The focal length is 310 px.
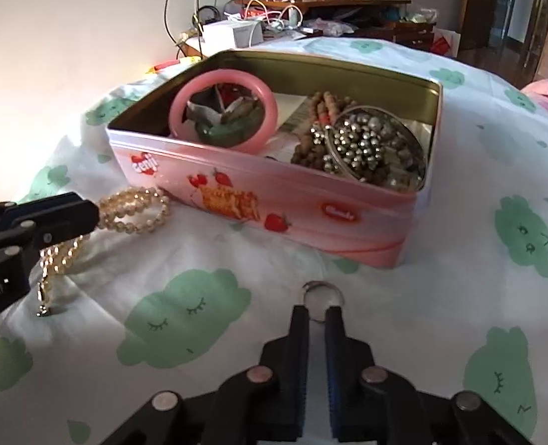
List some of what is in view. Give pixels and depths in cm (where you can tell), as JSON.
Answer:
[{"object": "small silver ring", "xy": [321, 291]}, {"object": "pink bangle", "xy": [221, 110]}, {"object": "pink Genji tin", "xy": [301, 217], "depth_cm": 14.0}, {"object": "pearl bead necklace", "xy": [132, 209]}]

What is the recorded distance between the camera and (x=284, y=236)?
0.156 meters

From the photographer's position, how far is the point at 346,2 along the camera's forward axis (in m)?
1.042

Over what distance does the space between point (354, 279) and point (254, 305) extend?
48mm

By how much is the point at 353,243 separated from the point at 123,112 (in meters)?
0.173

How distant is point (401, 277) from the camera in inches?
5.29

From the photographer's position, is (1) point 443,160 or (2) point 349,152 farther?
(1) point 443,160

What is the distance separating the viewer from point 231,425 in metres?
0.057

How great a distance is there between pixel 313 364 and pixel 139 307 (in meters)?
0.087

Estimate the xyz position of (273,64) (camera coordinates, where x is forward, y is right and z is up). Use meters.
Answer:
(0.246, -0.004, 0.140)

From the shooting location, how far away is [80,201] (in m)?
0.144

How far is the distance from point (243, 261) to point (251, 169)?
46 mm

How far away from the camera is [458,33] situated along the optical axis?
6.839ft

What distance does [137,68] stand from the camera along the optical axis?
3.929ft

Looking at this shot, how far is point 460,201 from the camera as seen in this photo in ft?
0.536

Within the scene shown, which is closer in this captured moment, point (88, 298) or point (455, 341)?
point (455, 341)

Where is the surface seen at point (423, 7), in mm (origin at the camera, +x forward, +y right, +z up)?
(1303, 816, 1288)

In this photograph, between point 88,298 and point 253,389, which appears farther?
point 88,298
